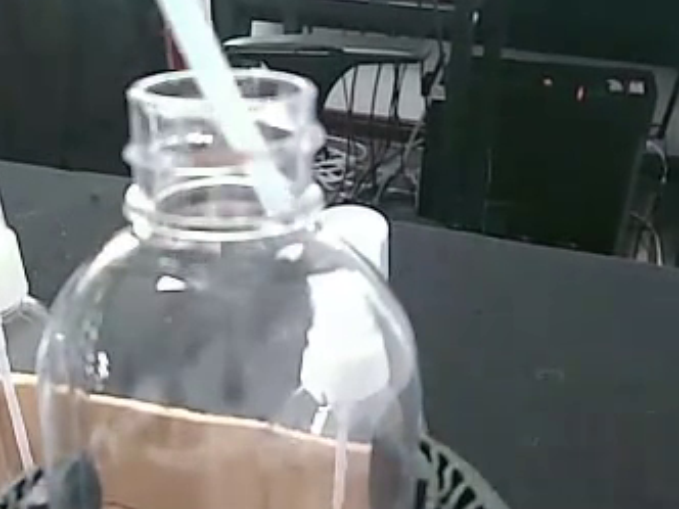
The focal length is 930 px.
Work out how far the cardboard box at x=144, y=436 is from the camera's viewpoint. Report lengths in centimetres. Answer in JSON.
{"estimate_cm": 10.2}
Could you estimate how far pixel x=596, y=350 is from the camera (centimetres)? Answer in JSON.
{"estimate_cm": 38.2}
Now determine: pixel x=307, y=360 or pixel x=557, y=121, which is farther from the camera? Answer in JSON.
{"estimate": "pixel x=557, y=121"}
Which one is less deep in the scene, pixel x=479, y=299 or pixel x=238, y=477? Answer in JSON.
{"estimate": "pixel x=238, y=477"}
